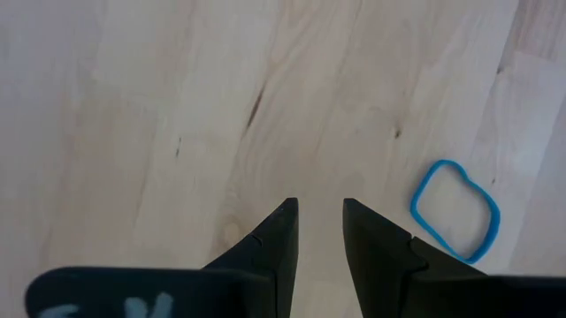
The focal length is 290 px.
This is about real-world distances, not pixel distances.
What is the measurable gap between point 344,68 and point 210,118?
0.084 m

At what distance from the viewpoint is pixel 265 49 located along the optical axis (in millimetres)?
167

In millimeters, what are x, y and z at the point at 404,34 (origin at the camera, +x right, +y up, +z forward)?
(72, 77, 171)

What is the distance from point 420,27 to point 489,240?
138 millimetres

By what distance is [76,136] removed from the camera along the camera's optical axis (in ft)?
0.532

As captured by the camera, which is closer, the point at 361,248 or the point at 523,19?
the point at 361,248

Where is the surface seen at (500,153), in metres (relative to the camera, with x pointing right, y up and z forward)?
(0.135, 0.006, 0.177)

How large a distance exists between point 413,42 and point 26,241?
0.254 m

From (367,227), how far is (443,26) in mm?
155

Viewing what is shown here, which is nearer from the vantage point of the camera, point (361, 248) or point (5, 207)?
point (361, 248)

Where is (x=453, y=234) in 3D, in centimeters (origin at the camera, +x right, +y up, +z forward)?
(10.4, -4.5, 17.7)

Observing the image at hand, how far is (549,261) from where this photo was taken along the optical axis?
18.2 cm

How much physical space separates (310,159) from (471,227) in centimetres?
11.0

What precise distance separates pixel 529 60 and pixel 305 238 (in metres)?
0.177

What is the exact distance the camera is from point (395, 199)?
174 millimetres

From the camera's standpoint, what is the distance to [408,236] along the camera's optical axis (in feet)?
0.241

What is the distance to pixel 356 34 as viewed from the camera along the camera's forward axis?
0.169 meters

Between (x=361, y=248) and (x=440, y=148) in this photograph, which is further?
(x=440, y=148)

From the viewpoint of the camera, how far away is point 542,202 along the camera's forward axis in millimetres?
180

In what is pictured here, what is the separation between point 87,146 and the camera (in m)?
0.163

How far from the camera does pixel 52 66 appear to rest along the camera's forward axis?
0.526 ft
